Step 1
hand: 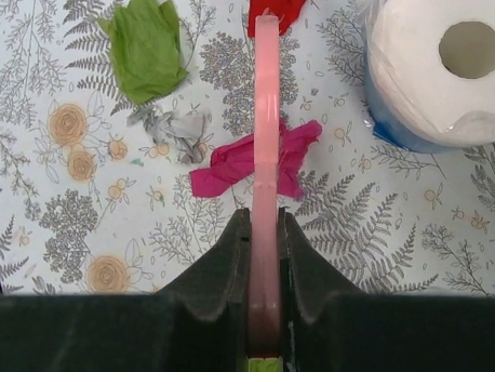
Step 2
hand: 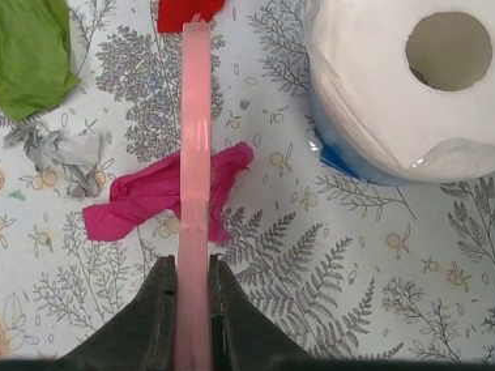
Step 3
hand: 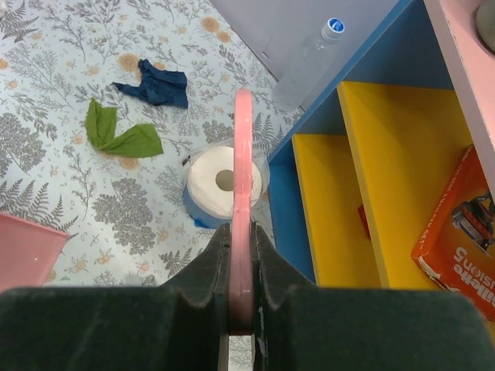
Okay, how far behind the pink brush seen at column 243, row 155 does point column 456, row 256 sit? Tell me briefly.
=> Estimated 5.6in.
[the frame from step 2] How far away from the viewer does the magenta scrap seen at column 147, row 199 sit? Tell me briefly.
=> It's about 12.7in away.
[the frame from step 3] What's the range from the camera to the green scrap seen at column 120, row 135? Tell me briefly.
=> That's 21.2in.
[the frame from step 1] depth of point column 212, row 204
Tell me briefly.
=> Maybe 14.8in.
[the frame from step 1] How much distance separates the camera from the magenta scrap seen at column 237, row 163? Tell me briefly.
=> Around 13.9in.
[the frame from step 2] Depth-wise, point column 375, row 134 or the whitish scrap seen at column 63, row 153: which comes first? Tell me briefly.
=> That would be point column 375, row 134.
